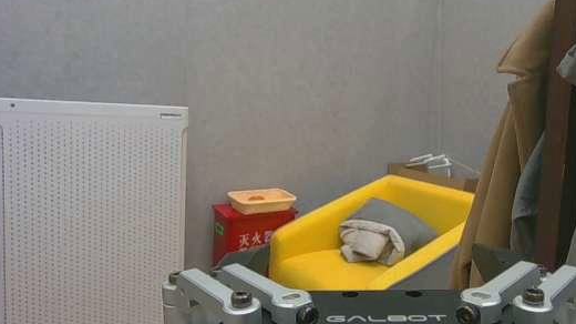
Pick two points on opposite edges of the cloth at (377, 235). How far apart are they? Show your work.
Actual span: about 35.6 cm
Endpoints: (344, 258), (410, 214)
Span in the image = sqrt((410 - 344)^2 + (258 - 214)^2) = 79 px
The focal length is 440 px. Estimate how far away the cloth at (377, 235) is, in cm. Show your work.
Depth = focal length * actual span / span in the image = 440 * 35.6 / 79 = 198.3 cm
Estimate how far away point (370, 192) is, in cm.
227.3
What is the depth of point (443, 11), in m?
2.741
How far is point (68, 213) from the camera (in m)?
1.414
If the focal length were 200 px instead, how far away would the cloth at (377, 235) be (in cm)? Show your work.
Depth = focal length * actual span / span in the image = 200 * 35.6 / 79 = 90.1 cm
